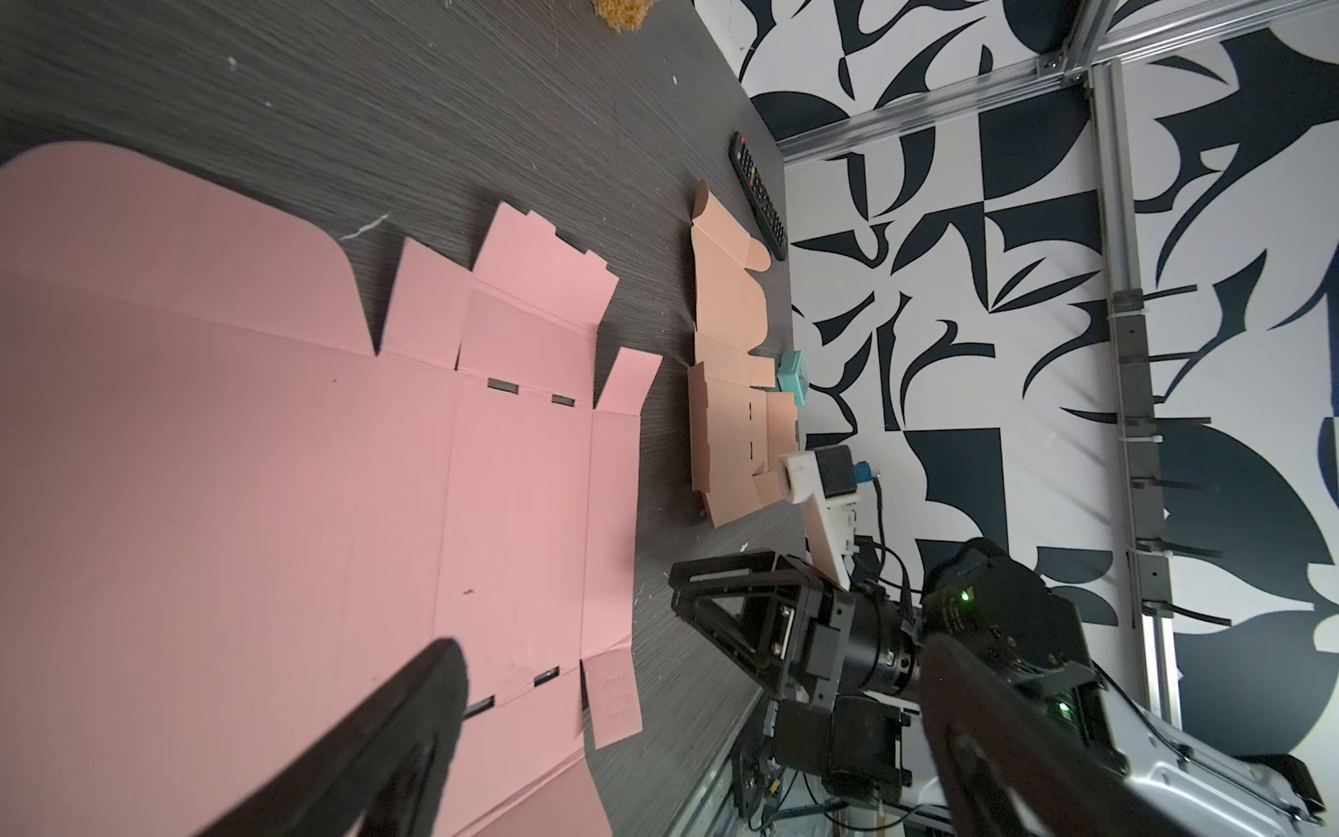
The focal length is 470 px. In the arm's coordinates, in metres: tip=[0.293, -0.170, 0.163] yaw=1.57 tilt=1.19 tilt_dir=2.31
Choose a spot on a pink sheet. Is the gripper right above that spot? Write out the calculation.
Pink sheet: at (276, 503)
Going straight down, the gripper lands at: (299, 603)
Error right in the picture ~ -0.012 m
Error up in the picture ~ 0.032 m
Picture right, in the arm's axes = (cos(yaw), sin(yaw)) = (cos(1.57), sin(1.57)) = (0.001, 1.000)
Picture up, in the arm's axes = (-sin(yaw), cos(yaw)) = (-1.000, 0.001)
Move = error right * picture right + error up * picture up = -0.012 * (0.001, 1.000) + 0.032 * (-1.000, 0.001) = (-0.032, -0.012) m
New position = tip + move = (0.293, -0.170) + (-0.032, -0.012) = (0.261, -0.182) m
Distance to move = sqrt((-0.032)**2 + (-0.012)**2) = 0.034 m
Lined up (within 0.02 m)? 0.034 >= 0.02, so no
